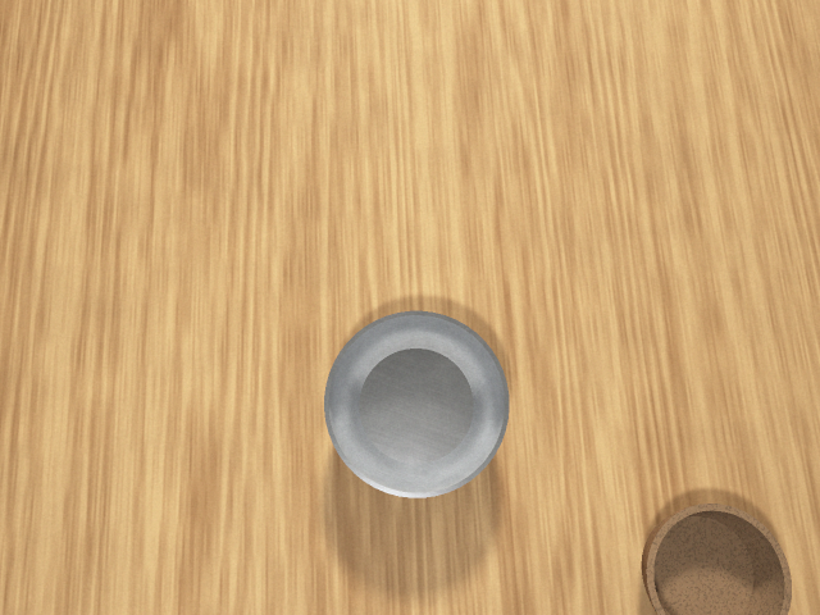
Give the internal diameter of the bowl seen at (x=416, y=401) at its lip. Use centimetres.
11.9
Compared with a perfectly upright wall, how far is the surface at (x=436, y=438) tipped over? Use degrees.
90
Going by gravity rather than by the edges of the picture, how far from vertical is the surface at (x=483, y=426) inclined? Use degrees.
36
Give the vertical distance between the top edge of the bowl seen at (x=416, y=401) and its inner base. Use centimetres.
3.7
